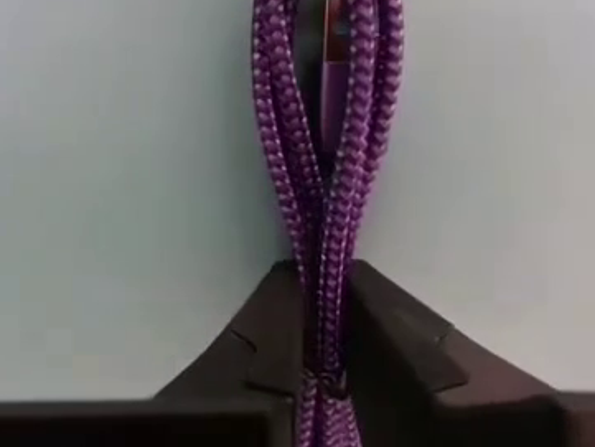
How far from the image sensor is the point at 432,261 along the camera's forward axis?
0.119 m

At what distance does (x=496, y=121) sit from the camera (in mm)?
110

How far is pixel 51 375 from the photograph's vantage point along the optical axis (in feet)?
0.398

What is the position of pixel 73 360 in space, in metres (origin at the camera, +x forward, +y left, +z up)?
(0.120, 0.050, -0.031)

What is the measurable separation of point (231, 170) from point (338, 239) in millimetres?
28

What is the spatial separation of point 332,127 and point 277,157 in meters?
0.011

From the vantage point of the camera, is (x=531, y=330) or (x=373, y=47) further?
(x=531, y=330)

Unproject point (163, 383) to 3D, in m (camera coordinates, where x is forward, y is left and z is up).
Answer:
(0.124, 0.031, -0.037)

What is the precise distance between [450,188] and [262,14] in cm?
5.3

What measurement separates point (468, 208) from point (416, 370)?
59 mm

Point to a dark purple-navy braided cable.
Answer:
(323, 103)

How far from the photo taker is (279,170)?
97 millimetres

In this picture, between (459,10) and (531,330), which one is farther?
(531,330)

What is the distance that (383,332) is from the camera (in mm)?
76

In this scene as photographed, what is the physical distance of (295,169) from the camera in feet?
0.323

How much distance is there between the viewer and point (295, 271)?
10.0 centimetres

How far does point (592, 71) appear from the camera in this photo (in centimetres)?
10.8
